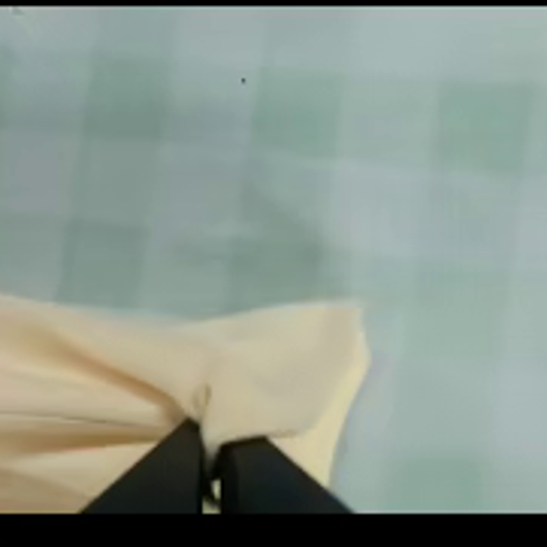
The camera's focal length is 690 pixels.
Q1. Checking: how far is the spot at pixel column 146, row 194 from my camera right now?
A1. It's roughly 318 mm from the lens.

Q2. depth from camera for the spot at pixel column 89, row 182
A2. Somewhere near 323 mm.

Q3. Order the spot at pixel column 185, row 448 and the spot at pixel column 497, row 61 by distance to the camera: which is closest?
A3. Closer: the spot at pixel column 185, row 448

Q4. Depth of the spot at pixel column 80, row 86 from the viewer?
A4. I'd estimate 330 mm.

Q5. What distance is there between the spot at pixel column 185, row 448 and the spot at pixel column 89, row 182?
A5. Approximately 193 mm.

Q6. Find the distance between the spot at pixel column 4, row 282 and the camera.
A6. Depth: 317 mm.

Q7. Tell me the distance from the camera to the spot at pixel column 143, row 104.
A7. Around 324 mm.

